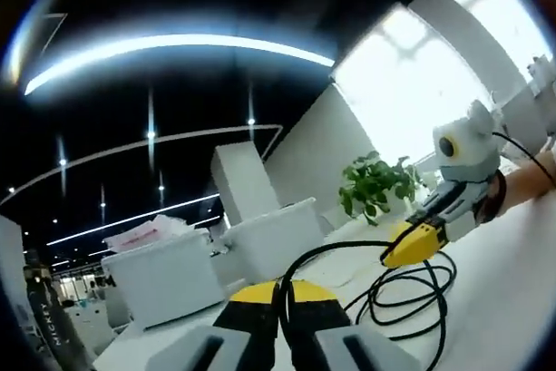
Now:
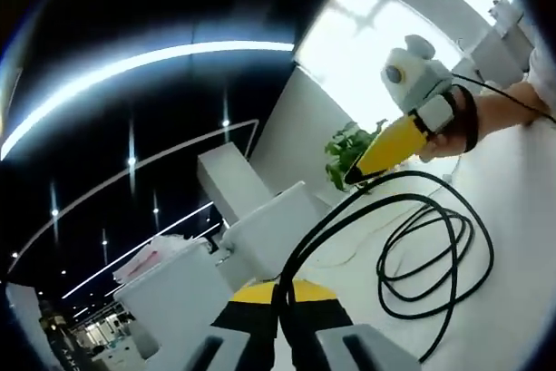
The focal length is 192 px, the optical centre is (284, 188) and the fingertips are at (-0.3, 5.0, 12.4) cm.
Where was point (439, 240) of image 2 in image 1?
[420, 286]
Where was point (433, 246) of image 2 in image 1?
[414, 289]
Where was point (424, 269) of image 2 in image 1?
[402, 305]
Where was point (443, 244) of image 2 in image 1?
[425, 289]
